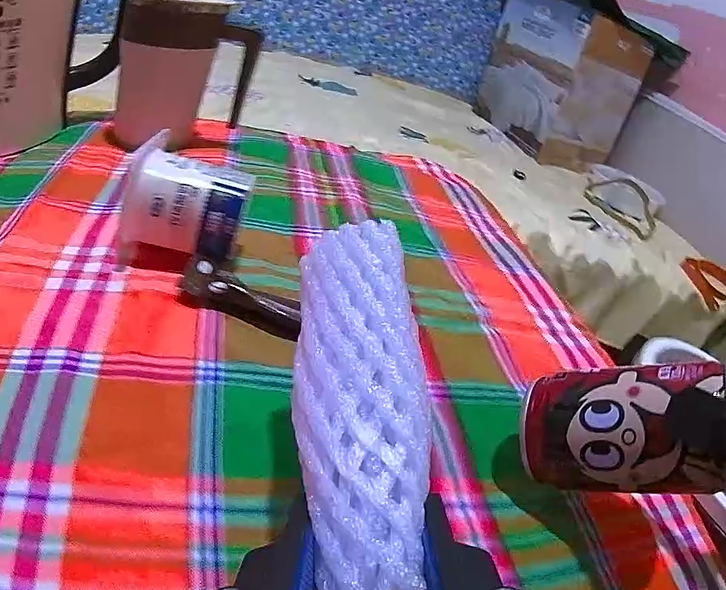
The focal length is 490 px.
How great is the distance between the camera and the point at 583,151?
1.33 meters

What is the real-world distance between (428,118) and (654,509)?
116.6cm

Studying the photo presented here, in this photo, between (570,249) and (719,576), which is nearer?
(719,576)

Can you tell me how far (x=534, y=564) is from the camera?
6.25 inches

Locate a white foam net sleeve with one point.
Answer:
[361, 412]

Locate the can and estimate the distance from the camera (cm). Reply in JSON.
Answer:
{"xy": [622, 435], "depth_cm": 15.2}

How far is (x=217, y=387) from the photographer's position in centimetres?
18.7

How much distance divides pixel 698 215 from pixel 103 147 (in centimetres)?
136.8

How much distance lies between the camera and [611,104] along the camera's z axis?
124.1 centimetres

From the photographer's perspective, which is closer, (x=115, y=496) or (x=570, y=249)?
(x=115, y=496)

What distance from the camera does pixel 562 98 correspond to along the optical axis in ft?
3.89

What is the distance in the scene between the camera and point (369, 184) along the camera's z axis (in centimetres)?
42.1

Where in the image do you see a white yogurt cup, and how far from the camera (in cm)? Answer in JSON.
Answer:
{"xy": [183, 211], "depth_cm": 22.3}

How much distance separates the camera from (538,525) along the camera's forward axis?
0.18 meters

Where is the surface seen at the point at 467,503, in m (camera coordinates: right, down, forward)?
(0.041, 0.081, 0.176)

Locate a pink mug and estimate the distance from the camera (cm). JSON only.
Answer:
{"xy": [165, 62], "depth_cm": 32.7}

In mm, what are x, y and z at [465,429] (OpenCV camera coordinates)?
(46, 60, 210)

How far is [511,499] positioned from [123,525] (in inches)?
5.90

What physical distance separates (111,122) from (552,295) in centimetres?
41.8

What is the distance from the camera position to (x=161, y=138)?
0.764 ft

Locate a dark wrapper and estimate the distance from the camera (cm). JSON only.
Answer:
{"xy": [241, 296], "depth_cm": 22.5}

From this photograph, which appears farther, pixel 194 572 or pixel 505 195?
pixel 505 195
